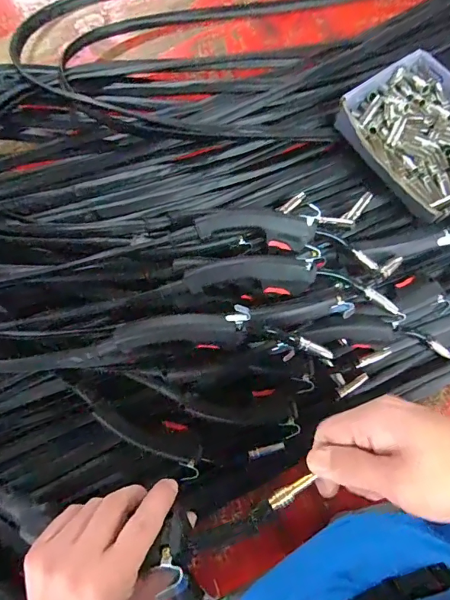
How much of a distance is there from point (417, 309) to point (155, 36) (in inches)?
28.33

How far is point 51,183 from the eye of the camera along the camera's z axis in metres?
0.73

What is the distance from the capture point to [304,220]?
59.4 cm

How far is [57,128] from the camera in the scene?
76.2 centimetres

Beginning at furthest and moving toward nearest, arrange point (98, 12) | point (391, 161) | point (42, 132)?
point (98, 12) → point (42, 132) → point (391, 161)

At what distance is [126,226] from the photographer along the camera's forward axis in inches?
25.09

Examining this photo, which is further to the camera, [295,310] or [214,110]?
[214,110]

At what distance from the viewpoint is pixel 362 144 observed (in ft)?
2.23

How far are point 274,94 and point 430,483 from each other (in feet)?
2.20

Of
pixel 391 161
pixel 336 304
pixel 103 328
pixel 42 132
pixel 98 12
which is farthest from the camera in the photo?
pixel 98 12

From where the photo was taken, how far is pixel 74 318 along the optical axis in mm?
624

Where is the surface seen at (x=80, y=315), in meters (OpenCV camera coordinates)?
(-0.210, 0.022, 0.626)

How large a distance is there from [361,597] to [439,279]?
0.44 meters

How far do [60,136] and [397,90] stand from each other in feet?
1.91

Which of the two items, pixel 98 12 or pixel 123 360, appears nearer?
pixel 123 360

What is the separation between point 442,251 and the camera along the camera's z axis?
2.045ft

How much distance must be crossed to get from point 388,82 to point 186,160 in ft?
1.18

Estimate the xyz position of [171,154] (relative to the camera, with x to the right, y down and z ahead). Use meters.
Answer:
(-0.092, -0.249, 0.737)

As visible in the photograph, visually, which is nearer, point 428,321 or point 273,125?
point 428,321

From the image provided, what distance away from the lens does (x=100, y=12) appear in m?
0.85

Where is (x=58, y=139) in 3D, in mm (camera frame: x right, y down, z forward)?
(-295, -284, 760)

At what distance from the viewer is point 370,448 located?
0.956 feet

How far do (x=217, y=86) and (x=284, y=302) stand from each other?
44.7 centimetres
